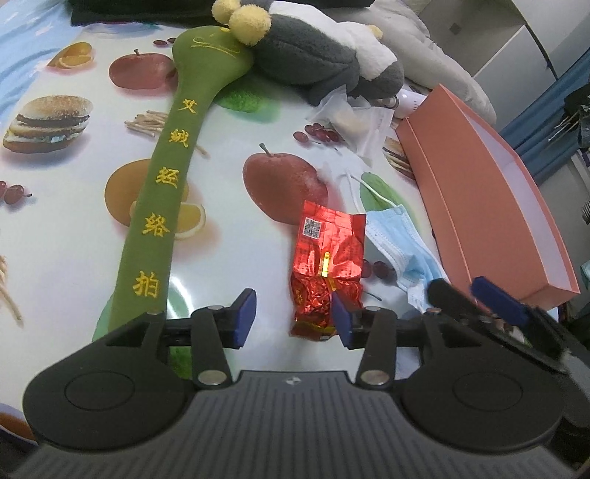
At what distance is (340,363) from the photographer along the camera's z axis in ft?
0.605

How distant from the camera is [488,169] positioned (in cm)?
25.8

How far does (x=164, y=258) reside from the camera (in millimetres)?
147

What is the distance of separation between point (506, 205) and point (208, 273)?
295mm

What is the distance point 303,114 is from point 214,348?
1.022 ft

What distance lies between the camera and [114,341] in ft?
0.233

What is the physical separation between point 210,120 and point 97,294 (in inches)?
7.63

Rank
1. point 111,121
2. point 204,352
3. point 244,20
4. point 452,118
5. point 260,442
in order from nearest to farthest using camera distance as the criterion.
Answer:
point 260,442
point 204,352
point 111,121
point 244,20
point 452,118

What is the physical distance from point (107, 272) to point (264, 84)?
0.291 m

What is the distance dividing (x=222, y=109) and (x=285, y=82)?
124mm

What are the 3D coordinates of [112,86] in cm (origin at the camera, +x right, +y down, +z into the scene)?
(-19.3, -15.4, 21.5)

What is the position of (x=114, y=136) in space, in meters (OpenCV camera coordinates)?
(-0.155, -0.082, 0.192)

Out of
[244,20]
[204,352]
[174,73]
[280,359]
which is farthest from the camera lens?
[174,73]

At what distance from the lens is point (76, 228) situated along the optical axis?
14.5 cm

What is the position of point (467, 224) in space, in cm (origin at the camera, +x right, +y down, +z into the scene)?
(20.3, -0.8, 27.8)

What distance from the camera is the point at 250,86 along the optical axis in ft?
1.008

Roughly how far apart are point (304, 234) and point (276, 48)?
20.7 cm

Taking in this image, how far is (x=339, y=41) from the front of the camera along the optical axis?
29.2cm

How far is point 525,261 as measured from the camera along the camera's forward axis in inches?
7.82

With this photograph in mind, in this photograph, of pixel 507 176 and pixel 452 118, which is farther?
pixel 507 176

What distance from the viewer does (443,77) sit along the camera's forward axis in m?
0.619

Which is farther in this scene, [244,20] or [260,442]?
[244,20]

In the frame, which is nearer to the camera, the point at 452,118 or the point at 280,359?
the point at 280,359
